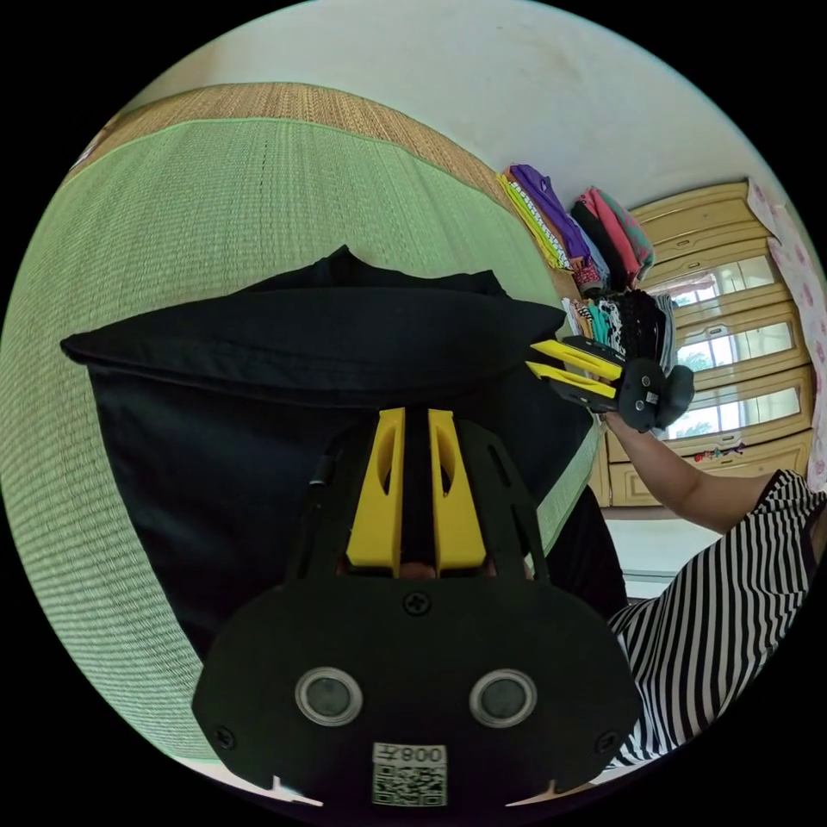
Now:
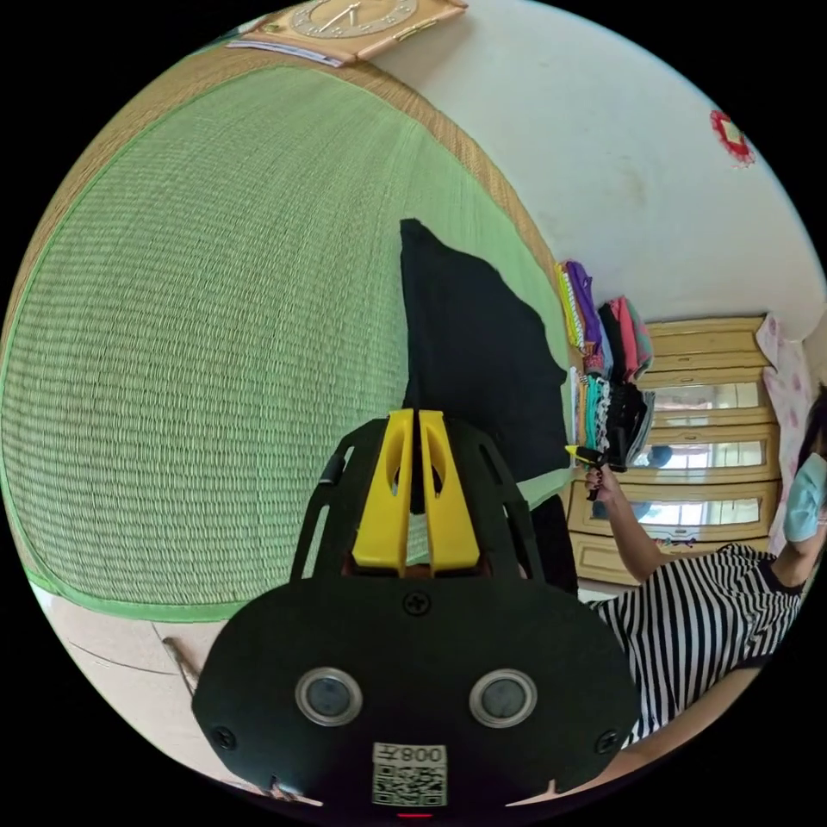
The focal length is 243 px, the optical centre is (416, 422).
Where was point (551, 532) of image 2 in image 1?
[585, 540]
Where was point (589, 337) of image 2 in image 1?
[573, 252]
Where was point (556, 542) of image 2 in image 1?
[592, 548]
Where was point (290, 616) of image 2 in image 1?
on the gripper
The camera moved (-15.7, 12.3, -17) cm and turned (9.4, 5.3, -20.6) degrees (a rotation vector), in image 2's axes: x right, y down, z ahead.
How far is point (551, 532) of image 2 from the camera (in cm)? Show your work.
In image 1: (585, 540)
Lens distortion: too large to triangulate
Depth ≈ 54.4 cm
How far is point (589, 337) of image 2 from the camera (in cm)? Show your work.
In image 1: (573, 252)
Lens distortion: too large to triangulate
Depth ≈ 83.7 cm
